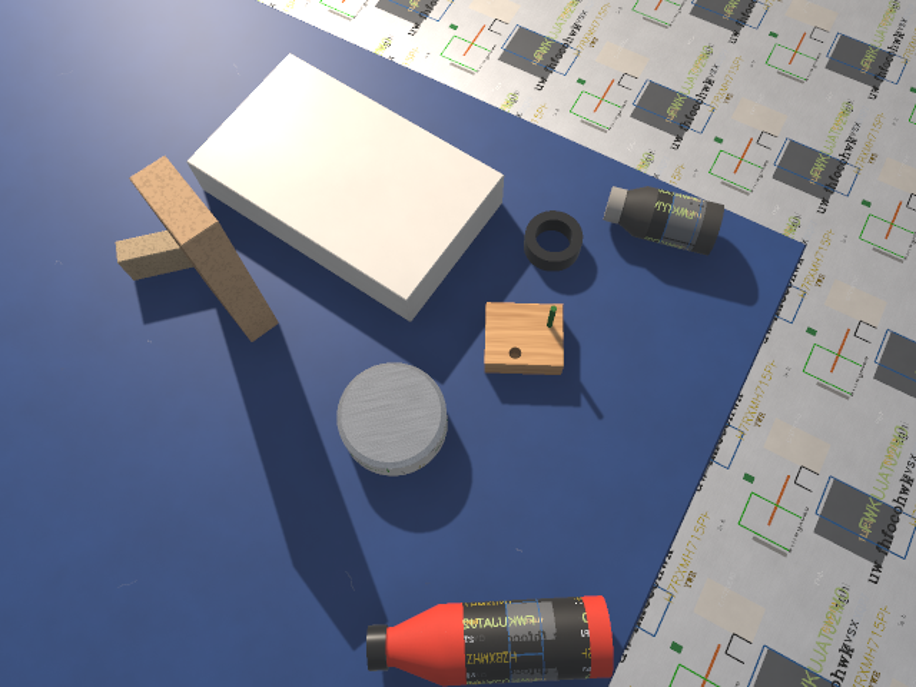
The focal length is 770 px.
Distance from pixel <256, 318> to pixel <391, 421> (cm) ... 14.3
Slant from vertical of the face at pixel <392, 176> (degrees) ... 90
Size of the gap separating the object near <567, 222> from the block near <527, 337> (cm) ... 4.1
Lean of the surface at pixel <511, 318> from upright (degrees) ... 90
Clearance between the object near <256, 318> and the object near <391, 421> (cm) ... 9.3
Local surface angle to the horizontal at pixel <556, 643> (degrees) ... 7
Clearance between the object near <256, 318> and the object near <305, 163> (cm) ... 4.5
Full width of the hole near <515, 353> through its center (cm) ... 1.0
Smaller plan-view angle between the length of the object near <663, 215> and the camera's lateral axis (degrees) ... 17
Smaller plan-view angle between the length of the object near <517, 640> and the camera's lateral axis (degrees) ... 3
